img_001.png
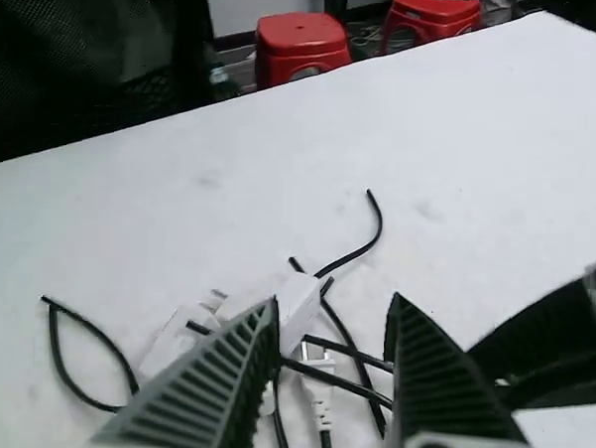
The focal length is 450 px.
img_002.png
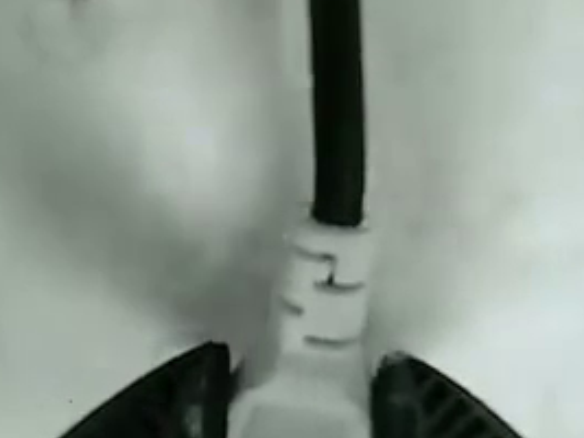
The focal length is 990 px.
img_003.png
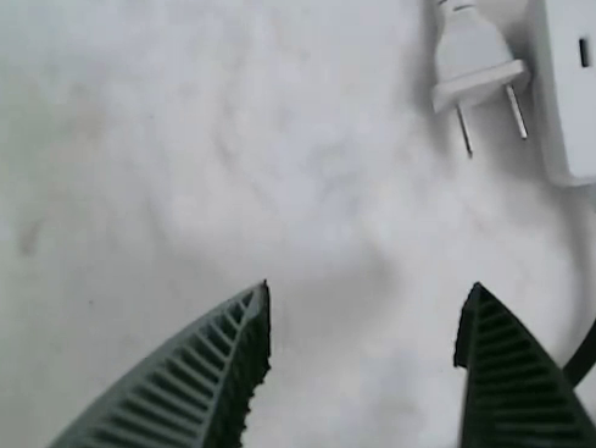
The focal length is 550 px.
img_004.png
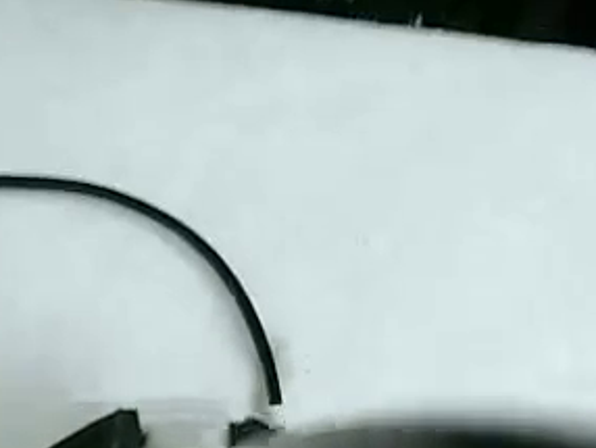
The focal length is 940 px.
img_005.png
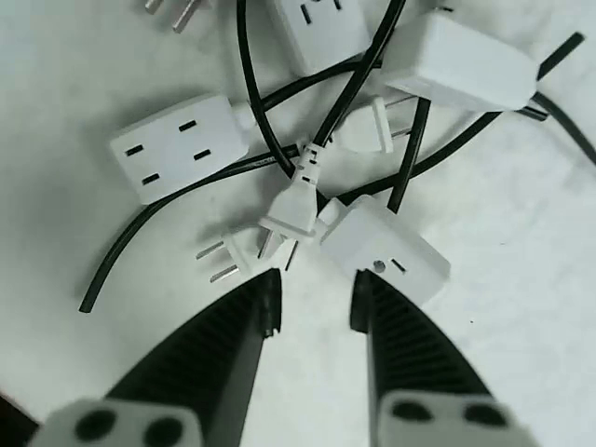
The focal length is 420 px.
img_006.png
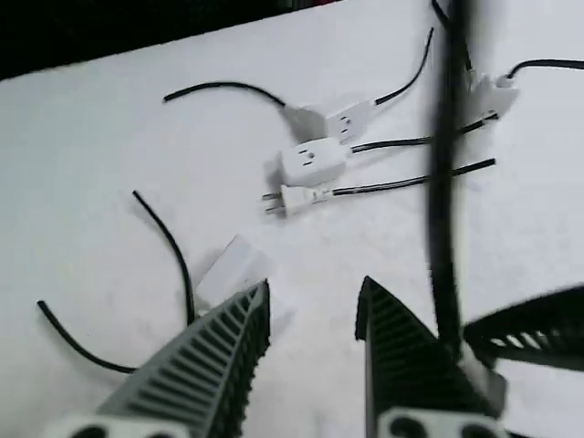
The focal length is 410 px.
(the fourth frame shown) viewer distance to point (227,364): 24.6 cm
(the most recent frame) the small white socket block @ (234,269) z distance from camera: 24.5 cm
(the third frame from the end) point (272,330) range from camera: 25.3 cm
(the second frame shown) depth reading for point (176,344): 13.1 cm
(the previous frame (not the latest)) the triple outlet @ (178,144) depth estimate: 16.3 cm
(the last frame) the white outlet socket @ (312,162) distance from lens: 28.7 cm
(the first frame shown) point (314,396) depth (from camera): 23.2 cm
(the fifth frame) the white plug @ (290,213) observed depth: 17.4 cm
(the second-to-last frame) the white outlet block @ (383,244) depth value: 16.4 cm
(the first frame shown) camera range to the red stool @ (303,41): 108.3 cm
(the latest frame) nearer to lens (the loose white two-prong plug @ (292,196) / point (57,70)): the loose white two-prong plug @ (292,196)
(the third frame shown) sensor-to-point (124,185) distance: 14.6 cm
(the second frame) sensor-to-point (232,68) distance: 10.7 cm
